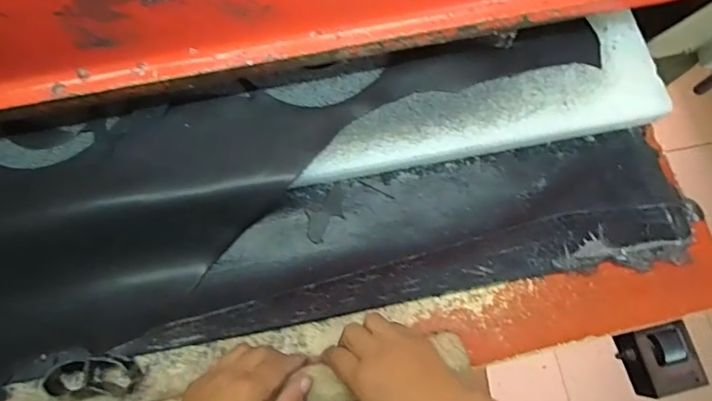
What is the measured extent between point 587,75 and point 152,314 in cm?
54.6

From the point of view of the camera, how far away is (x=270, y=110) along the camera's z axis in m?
0.548

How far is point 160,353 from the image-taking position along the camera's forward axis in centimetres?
49.0

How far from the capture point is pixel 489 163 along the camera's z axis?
578mm

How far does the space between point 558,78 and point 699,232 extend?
225mm

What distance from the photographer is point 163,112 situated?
1.743 feet

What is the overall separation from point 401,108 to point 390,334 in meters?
0.247

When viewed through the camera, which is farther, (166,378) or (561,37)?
(561,37)

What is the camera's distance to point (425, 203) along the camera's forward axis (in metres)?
0.557

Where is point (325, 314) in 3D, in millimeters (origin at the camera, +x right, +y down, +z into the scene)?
(-30, 113, 499)

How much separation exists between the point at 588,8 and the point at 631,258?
274 mm

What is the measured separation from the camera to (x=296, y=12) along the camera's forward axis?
18.75 inches

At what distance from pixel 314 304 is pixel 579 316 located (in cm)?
27.2

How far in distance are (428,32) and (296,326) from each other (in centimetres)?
33.0

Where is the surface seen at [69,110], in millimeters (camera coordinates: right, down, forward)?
(-287, -90, 492)

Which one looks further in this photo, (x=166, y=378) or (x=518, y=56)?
(x=518, y=56)

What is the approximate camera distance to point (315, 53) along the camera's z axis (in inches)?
19.88

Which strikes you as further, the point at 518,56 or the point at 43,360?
the point at 518,56

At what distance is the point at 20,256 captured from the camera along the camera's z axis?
1.638 feet

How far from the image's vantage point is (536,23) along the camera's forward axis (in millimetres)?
536

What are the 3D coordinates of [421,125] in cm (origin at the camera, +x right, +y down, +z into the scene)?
(7.2, -8.3, 54.7)
